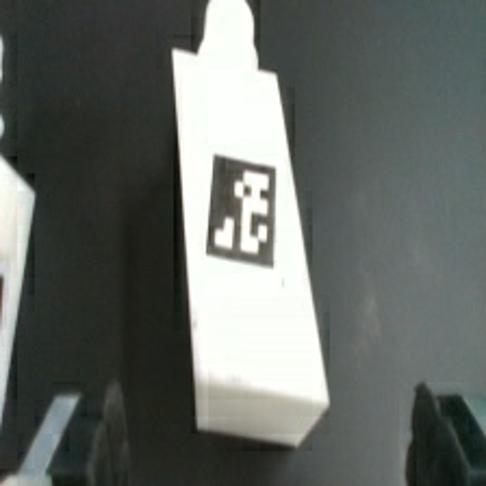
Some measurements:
Before I do anything, I need to know how wide the black-and-white square tag @ 241,213 is.
Answer: Somewhere near 1.9 centimeters.
